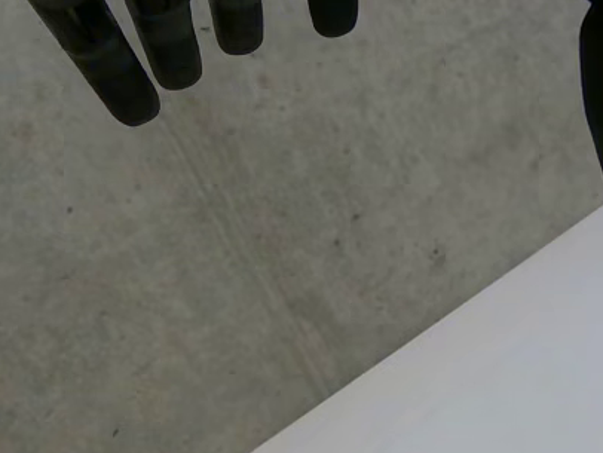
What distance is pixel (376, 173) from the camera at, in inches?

About 27.8 in.

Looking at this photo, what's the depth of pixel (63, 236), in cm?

Close to 59.2 cm.

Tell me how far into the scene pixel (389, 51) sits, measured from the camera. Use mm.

About 721 mm from the camera.

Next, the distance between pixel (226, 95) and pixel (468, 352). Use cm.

Around 37.8 cm.

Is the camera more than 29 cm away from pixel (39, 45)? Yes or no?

yes

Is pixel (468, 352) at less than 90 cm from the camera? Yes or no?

yes

